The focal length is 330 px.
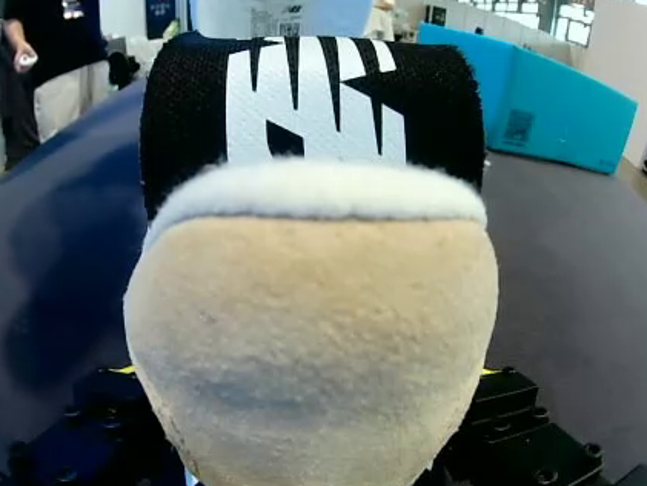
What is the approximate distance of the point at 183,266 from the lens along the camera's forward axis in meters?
0.046

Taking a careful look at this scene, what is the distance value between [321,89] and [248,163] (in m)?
0.018

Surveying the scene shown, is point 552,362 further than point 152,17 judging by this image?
No

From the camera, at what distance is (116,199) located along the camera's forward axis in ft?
0.764

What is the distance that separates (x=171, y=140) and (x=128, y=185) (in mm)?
254

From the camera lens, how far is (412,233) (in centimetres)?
4.9

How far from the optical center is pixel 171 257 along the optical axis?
0.152ft

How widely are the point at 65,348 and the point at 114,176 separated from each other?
19.4 centimetres

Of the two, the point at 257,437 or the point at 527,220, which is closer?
the point at 257,437

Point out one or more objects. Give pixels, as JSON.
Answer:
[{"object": "heel band", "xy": [317, 193]}]

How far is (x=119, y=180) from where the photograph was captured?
0.257m

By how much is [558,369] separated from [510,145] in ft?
1.038

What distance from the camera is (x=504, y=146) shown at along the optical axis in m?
0.360

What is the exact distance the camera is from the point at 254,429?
46 millimetres

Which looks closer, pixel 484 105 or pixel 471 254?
pixel 471 254

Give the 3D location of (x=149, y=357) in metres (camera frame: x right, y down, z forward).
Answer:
(-0.030, 0.020, 0.048)

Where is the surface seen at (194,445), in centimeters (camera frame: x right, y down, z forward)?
(-2.4, 3.9, 4.9)

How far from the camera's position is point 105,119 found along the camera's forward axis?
0.399m
